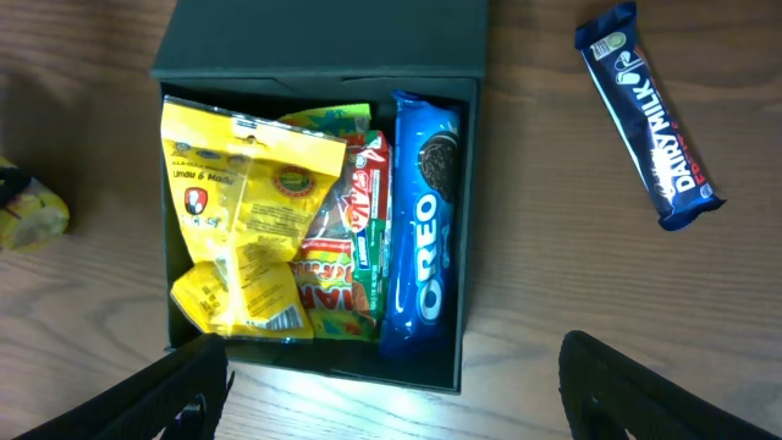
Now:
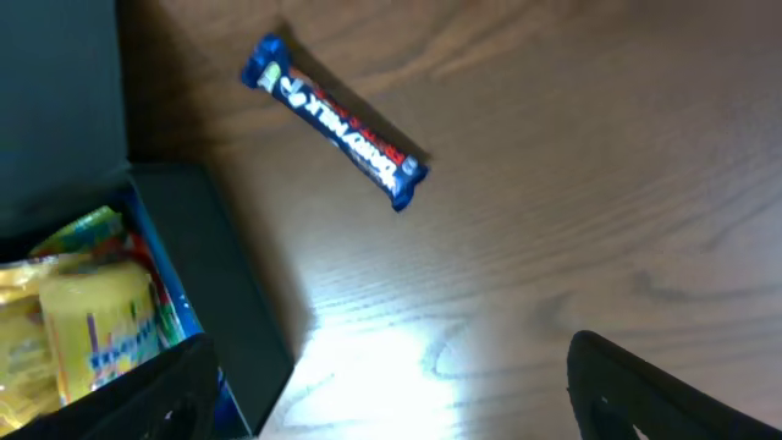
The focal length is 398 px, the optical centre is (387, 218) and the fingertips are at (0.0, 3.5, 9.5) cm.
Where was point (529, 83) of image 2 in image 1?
out of view
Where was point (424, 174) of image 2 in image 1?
[718, 205]
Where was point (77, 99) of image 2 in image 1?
out of view
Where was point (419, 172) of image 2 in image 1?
[711, 201]
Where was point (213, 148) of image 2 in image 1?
[492, 92]
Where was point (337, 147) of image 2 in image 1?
[621, 141]
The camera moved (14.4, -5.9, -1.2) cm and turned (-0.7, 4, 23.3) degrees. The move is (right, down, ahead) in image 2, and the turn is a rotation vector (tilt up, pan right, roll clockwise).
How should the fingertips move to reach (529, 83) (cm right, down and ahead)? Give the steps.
Same point in image 1: out of view, so can't triangulate
Estimated depth ≈ 27.3 cm
Right of the camera = (x - centre x) × depth / focal length = (529 - 387) × 27.3 / 398 = 9.7 cm
Down from the camera = (y - centre y) × depth / focal length = (83 - 218) × 27.3 / 398 = -9.3 cm
Offset = (right, down, depth) - fingertips = (9.7, -9.3, 27.3) - (0.0, 3.5, 9.5) = (9.7, -12.8, 17.8) cm
Between the fingers? no
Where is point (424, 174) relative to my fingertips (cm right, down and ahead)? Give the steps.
Same point in image 1: (718, 205)
Lens distortion: small
Without the rotation = (718, 205) rotated by (0.7, -4, -23.3) degrees = (644, 83)
Disparity in x = 644 - 424 = 220 px
Pixels from centre = 644 - 387 = 257 px
Depth = (focal length × move right - pixels from centre × move ahead) / disparity = (398 × 14.4 - 257 × (-1.2)) / 220 = (5731.2 - (-308.4)) / 220 = 6039.6 / 220 = 27.5 cm
Right of the camera = (x - centre x) × depth / focal length = (424 - 387) × 27.5 / 398 = 2.6 cm
Down from the camera = (y - centre y) × depth / focal length = (174 - 218) × 27.5 / 398 = -3.0 cm
Offset = (right, down, depth) - fingertips = (2.6, -3.0, 27.5) - (0.0, 3.5, 9.5) = (2.6, -6.5, 18.0) cm
Between the fingers? no
